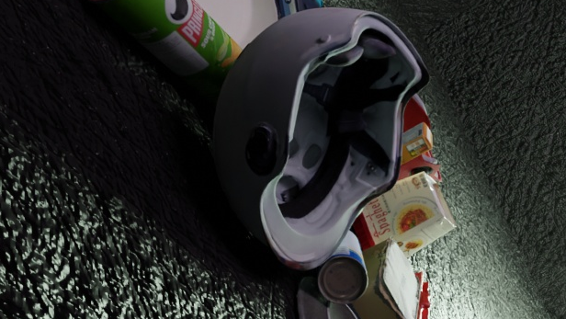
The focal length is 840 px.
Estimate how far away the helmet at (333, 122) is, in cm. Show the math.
Edges: (397, 26), (234, 212)
Actual span ≈ 24.8 cm
Span in the image = √((397 − 234)² + (212 − 26)²) = 247 px
Distance = focal length × actual span / span in the image = 840 × 24.8 / 247 = 84.3 cm
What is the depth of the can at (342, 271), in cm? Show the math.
Edges: (347, 230), (347, 303)
Actual span ≈ 8.1 cm
Span in the image = 303 − 230 = 73 px
Distance = focal length × actual span / span in the image = 840 × 8.1 / 73 = 93.2 cm
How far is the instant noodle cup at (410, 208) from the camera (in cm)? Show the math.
Edges: (361, 245), (442, 195)
Actual span ≈ 13.9 cm
Span in the image = √((442 − 361)² + (245 − 195)²) = 95 px
Distance = focal length × actual span / span in the image = 840 × 13.9 / 95 = 122.9 cm
